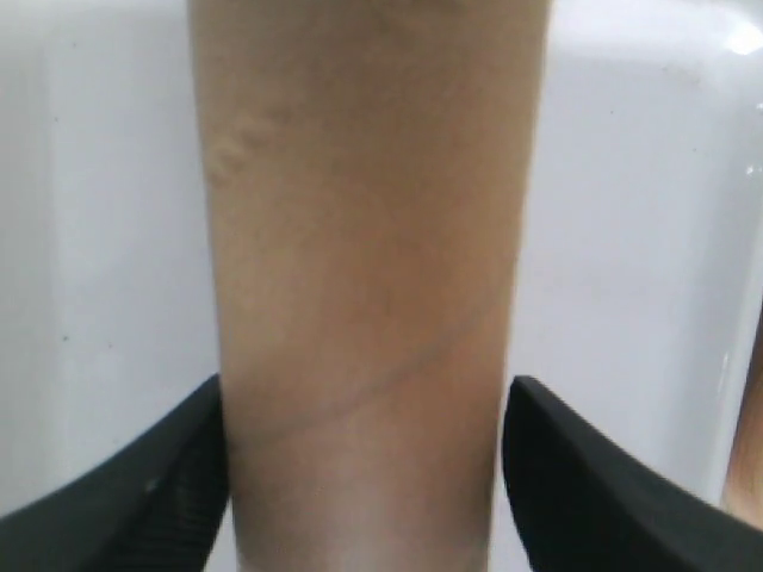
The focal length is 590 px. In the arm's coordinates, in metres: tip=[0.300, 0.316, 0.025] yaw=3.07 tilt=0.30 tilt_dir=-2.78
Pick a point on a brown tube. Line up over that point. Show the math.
Brown tube: at (366, 124)
Where the gripper would land: (377, 418)
Gap right in the picture ≈ -0.010 m
Gap up in the picture ≈ 0.058 m
Picture right, in the arm's axes = (cos(yaw), sin(yaw)) = (cos(3.07), sin(3.07)) = (-0.997, 0.072)
Picture up, in the arm's axes = (-sin(yaw), cos(yaw)) = (-0.072, -0.997)
Move = gap right · picture right + gap up · picture up = -0.010 · (-0.997, 0.072) + 0.058 · (-0.072, -0.997) = (0.006, -0.059) m
Goal = tip + move = (0.300, 0.316) + (0.006, -0.059) = (0.306, 0.257) m
Distance to move = √(0.006² + (-0.059)²) = 0.059 m
Lined up before moving (within 0.02 m)? 0.059 ≥ 0.02, so no
